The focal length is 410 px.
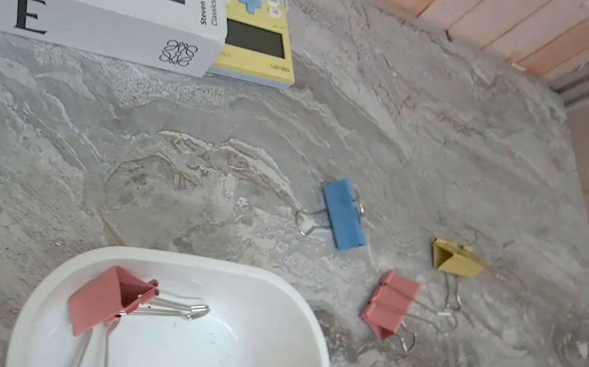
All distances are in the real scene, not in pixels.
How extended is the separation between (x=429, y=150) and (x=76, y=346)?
37.2cm

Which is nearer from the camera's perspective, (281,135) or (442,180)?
(281,135)

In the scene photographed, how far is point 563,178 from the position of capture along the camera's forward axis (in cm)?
60.5

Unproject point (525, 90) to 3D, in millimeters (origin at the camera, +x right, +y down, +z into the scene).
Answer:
(264, -98, 616)

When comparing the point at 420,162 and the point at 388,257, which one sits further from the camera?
the point at 420,162

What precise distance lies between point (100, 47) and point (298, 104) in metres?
0.166

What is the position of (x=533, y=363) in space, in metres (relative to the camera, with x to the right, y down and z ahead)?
(0.224, 0.170, 0.455)

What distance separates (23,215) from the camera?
0.658 feet

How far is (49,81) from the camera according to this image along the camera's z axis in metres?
0.236

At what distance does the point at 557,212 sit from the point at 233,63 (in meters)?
0.443

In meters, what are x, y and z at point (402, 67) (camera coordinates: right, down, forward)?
(0.097, -0.103, 0.472)

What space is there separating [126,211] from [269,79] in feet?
0.509

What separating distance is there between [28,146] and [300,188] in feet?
0.658

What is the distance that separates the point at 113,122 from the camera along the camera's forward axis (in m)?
0.254

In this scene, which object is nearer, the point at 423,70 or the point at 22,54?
the point at 22,54

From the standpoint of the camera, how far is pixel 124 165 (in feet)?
0.817

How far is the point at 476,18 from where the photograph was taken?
22.65 inches

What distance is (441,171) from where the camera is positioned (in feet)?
1.500

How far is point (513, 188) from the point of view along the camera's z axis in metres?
0.529

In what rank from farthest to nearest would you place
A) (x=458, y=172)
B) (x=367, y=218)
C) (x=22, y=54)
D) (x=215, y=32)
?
(x=458, y=172) > (x=367, y=218) > (x=215, y=32) > (x=22, y=54)

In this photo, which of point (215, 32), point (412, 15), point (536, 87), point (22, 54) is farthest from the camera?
point (536, 87)

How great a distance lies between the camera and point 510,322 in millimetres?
453

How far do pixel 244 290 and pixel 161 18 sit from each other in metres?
0.163
